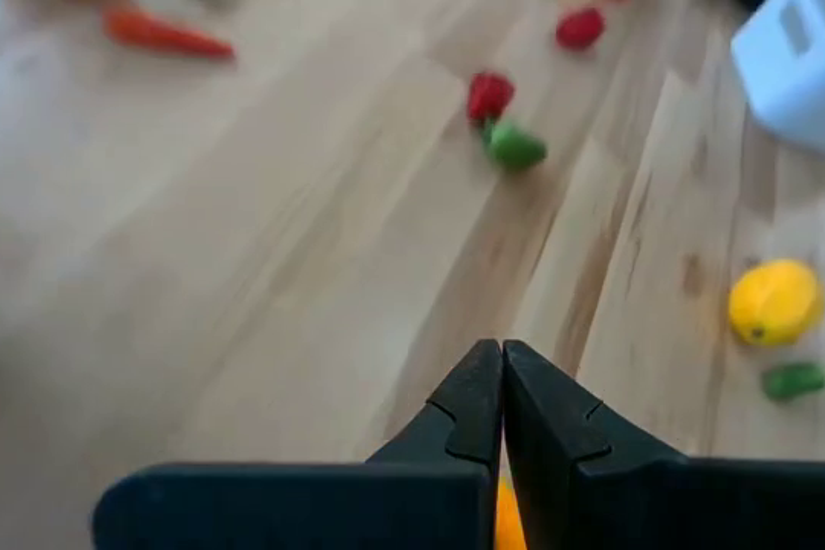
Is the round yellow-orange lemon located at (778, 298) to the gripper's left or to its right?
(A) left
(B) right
(B)

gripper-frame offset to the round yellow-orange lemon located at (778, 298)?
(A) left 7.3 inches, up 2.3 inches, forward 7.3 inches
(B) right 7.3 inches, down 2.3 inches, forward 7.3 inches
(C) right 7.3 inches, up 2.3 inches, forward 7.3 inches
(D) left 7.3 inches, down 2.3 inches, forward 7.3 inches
(B)

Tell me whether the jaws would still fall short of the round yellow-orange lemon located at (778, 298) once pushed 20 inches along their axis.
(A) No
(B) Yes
(A)

